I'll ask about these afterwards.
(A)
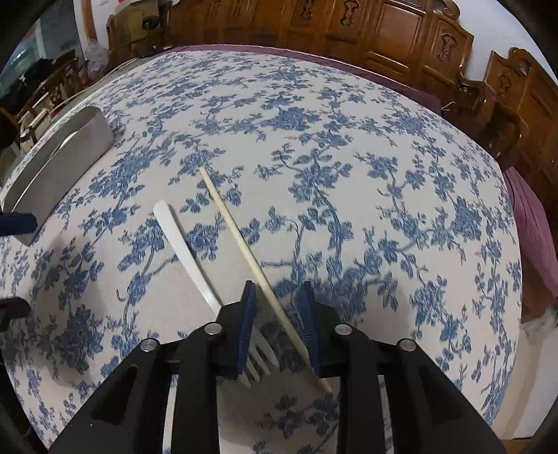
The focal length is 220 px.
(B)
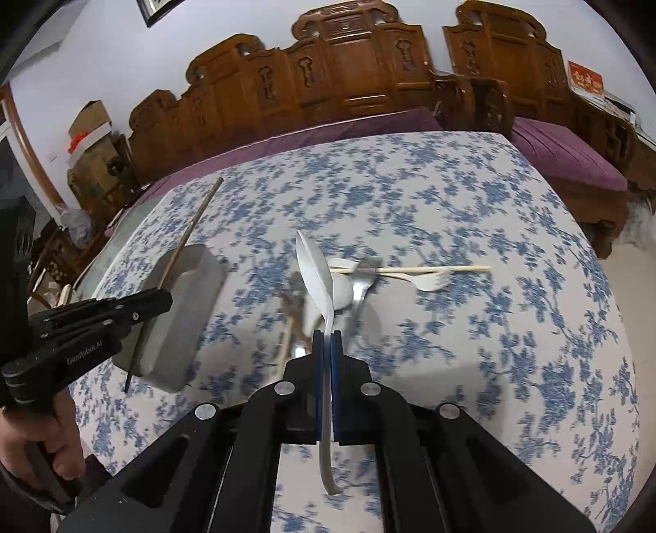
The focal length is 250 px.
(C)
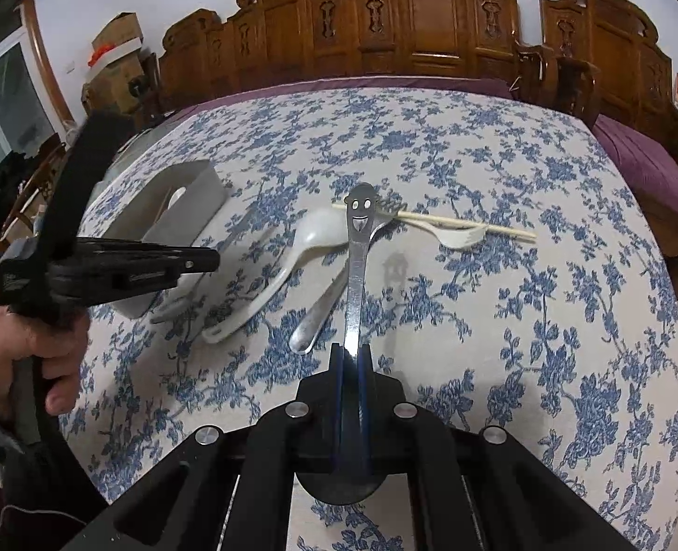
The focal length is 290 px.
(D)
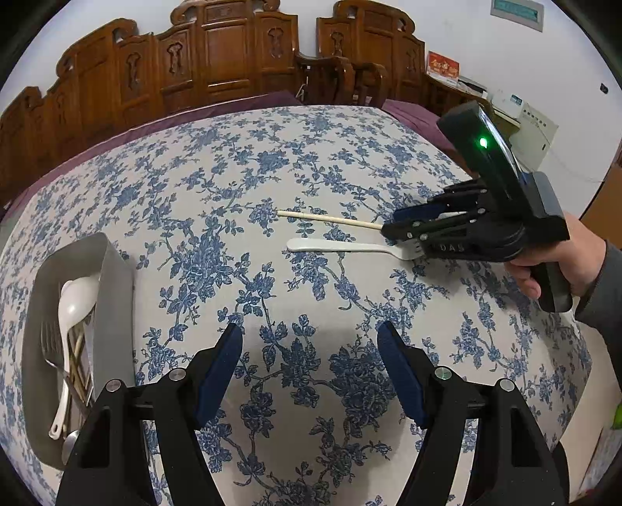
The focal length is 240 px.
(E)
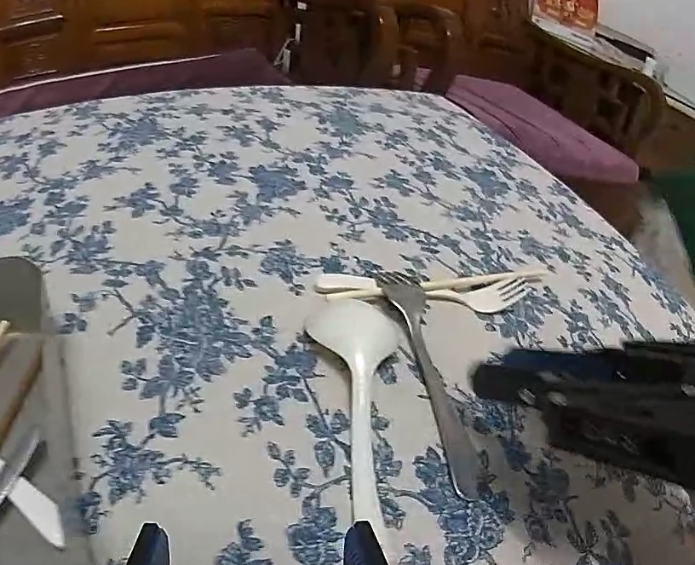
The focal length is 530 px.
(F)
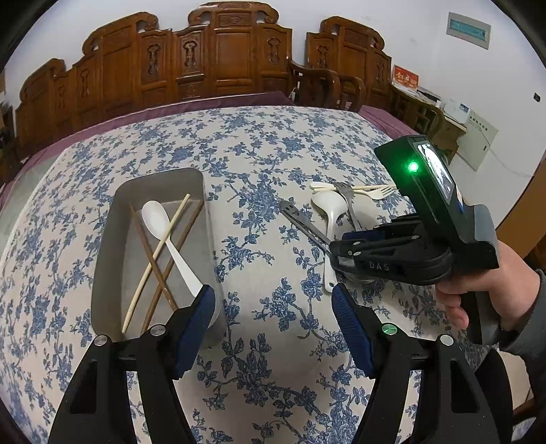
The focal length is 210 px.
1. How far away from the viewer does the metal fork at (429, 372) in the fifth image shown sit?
It's roughly 29.4 cm from the lens.
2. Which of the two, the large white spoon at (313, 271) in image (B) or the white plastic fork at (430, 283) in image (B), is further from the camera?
The white plastic fork.
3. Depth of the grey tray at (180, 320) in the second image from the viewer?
It's about 26.5 cm away.
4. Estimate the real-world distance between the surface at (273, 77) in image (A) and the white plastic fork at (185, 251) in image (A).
My estimate is 33.5 cm.
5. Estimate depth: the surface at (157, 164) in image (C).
About 52.8 cm from the camera.
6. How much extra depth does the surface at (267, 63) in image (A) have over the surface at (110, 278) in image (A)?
My estimate is 22.6 cm.
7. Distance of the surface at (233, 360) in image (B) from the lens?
26.4 cm from the camera.
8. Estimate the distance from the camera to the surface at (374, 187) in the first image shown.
It's 17.6 cm away.
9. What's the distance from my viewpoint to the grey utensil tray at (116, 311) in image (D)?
About 14.4 cm.
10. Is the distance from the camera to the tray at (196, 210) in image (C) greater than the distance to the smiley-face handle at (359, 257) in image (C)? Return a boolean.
true
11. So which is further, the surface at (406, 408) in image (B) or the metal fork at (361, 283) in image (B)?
The metal fork at (361, 283) in image (B), by depth.
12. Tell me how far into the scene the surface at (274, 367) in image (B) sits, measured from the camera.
Somewhere near 24.6 cm.
